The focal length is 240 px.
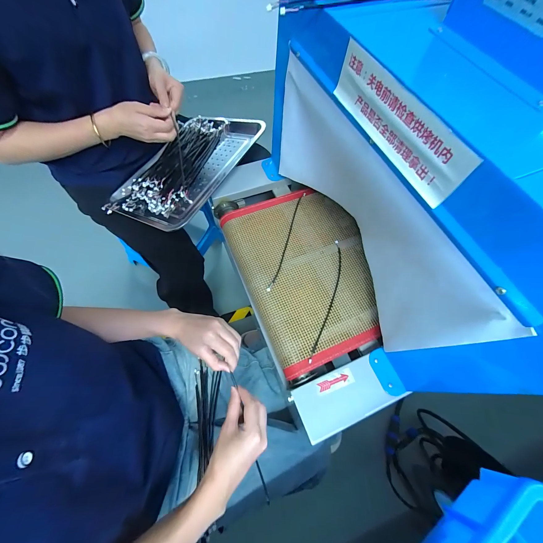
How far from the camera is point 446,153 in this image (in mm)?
230

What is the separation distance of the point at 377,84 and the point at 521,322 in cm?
28.0

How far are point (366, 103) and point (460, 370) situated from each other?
1.131 feet

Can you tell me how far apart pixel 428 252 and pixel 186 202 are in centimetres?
51.5

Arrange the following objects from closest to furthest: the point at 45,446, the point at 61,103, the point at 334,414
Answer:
the point at 45,446, the point at 334,414, the point at 61,103

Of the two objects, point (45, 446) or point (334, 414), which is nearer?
point (45, 446)

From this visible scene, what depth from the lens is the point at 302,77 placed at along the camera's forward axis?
1.328 ft

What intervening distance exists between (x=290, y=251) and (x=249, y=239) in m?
0.098

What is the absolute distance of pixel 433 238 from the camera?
0.916ft

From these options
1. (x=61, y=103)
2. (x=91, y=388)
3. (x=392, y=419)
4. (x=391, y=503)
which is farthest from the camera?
(x=392, y=419)

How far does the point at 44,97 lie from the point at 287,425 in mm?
833

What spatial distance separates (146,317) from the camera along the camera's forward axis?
383mm

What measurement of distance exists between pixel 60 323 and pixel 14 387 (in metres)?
0.104

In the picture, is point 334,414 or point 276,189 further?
point 276,189

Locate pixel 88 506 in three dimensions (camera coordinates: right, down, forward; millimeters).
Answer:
(-171, 219, 228)

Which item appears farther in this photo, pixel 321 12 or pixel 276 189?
pixel 276 189

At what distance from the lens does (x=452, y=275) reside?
0.904ft

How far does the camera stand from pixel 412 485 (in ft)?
2.660

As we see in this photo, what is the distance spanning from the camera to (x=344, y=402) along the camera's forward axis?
16.35 inches

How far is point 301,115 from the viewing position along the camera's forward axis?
1.543 ft

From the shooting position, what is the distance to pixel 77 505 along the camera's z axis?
220 millimetres

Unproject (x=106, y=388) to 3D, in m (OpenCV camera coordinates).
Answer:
(-0.200, 0.142, 0.296)

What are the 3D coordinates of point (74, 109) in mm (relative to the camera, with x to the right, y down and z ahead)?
(-408, -336, 506)
